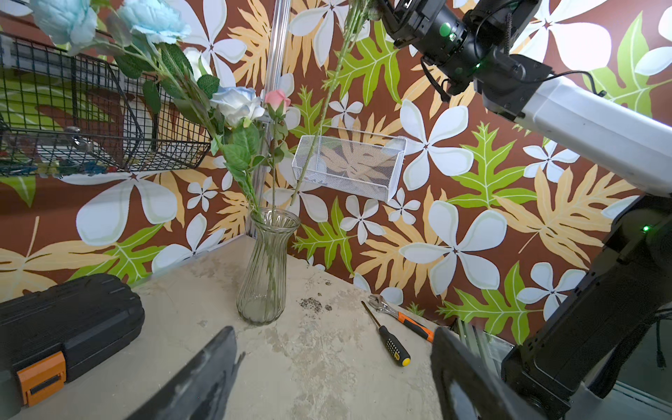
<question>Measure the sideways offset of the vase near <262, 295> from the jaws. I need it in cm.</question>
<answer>Probably 14.4 cm left.</answer>
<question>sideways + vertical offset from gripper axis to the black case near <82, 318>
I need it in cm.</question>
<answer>The in-plane displacement from the gripper axis to the black case near <82, 318> amounts to 36.3 cm left and 19.8 cm down.</answer>
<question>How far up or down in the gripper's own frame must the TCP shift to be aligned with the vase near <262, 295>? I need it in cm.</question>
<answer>For the arm to point straight at the vase near <262, 295>, its up/down shift in the end effector's frame is 27.2 cm down.</answer>
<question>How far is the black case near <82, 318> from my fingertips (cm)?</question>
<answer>The fingertips are 44.8 cm from the black case near <82, 318>.</answer>
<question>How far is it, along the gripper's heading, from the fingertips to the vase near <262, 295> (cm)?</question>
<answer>That'd be 28.5 cm.</answer>
